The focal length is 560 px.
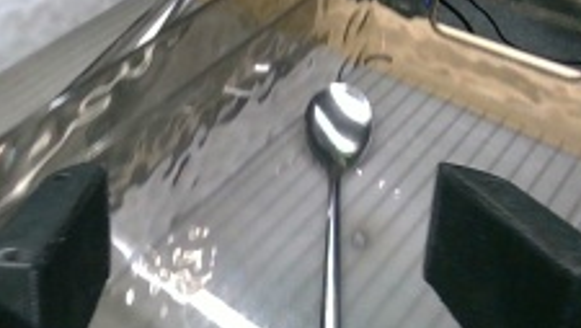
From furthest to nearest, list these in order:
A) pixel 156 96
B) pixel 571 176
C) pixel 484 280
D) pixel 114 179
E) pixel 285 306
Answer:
pixel 571 176, pixel 156 96, pixel 285 306, pixel 114 179, pixel 484 280

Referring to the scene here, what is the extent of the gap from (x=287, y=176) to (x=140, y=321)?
105 mm

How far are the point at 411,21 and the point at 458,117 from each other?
61 millimetres

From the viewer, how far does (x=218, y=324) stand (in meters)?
0.236

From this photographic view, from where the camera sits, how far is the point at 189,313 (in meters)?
0.239

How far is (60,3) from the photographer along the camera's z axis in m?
0.370

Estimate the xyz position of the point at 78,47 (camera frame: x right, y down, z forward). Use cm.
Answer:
(-14.7, -8.0, 37.1)

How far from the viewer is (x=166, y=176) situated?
248mm

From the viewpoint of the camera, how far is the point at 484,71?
0.322 m

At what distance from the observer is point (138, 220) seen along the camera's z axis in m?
0.248

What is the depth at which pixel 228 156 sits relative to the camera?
28.4 centimetres

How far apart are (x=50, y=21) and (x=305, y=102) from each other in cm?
19.1

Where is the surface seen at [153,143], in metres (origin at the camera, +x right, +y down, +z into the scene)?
(-0.058, -0.009, 0.230)

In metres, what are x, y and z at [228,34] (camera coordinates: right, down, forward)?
(-0.034, -0.069, 0.296)

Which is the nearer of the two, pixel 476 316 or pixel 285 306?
pixel 476 316

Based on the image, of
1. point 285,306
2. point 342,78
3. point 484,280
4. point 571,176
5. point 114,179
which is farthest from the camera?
point 342,78

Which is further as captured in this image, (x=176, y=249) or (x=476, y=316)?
(x=176, y=249)

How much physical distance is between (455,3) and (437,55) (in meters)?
1.403

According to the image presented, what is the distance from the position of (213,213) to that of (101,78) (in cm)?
8.6

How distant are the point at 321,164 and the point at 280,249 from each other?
57 millimetres

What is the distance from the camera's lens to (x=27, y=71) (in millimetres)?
355

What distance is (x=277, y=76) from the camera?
0.287 metres

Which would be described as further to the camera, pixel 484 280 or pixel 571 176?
pixel 571 176
